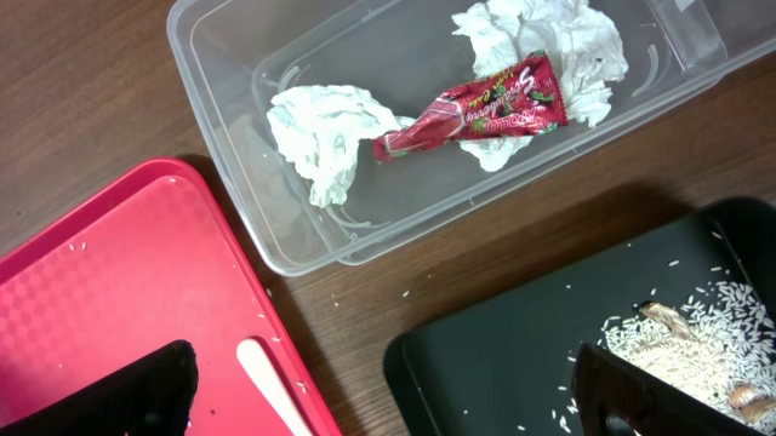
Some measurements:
[INFO] distance from fingertips to the red snack wrapper at pixel (507, 104): 8.9 inches
[INFO] pre-approach end effector alignment for the black tray at pixel (478, 368): Right by 2.8 inches, then down by 6.2 inches
[INFO] the black tray at pixel (478, 368) z distance from camera: 11.8 inches
